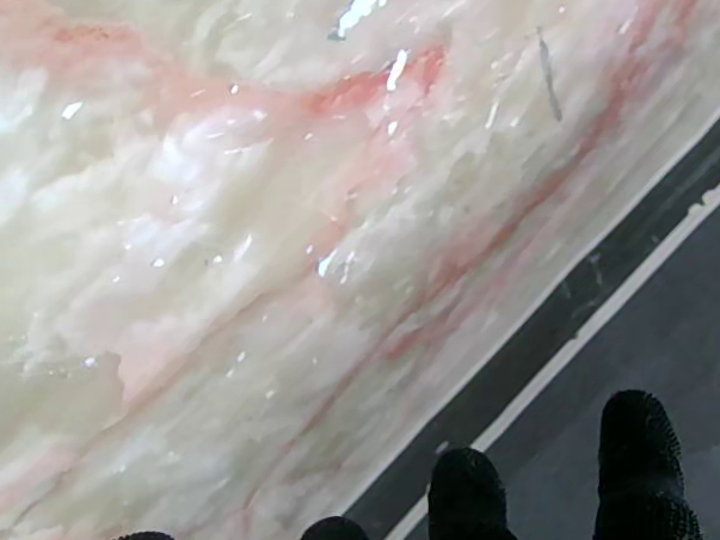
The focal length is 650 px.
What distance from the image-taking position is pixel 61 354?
24.7 centimetres

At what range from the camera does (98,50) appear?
18.2 centimetres

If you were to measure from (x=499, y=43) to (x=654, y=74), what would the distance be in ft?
0.780

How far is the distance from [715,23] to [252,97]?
0.436 m

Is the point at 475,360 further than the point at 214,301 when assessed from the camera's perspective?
Yes

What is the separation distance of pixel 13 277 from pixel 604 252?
487mm

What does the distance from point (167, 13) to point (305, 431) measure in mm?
316

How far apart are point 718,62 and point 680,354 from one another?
27.0 centimetres

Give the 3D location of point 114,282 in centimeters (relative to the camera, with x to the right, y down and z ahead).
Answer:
(-7.9, 0.5, 24.0)

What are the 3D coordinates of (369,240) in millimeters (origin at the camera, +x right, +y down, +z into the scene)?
(7, -15, 339)

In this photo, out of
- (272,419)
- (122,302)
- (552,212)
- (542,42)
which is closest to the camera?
(122,302)

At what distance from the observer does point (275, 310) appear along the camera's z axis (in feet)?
1.051

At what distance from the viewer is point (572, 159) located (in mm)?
465

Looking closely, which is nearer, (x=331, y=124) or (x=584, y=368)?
(x=331, y=124)

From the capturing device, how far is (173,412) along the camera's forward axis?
0.322 m

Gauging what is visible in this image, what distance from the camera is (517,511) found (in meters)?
0.545

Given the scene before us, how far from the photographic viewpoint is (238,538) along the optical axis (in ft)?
1.639

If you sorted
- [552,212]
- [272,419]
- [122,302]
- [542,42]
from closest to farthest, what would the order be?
1. [122,302]
2. [542,42]
3. [272,419]
4. [552,212]

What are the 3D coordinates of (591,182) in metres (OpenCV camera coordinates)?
(0.195, -0.075, 0.531)

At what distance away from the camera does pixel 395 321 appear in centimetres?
43.7

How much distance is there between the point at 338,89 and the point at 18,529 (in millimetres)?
224

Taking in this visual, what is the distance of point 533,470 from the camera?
549 millimetres

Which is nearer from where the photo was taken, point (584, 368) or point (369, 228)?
point (369, 228)
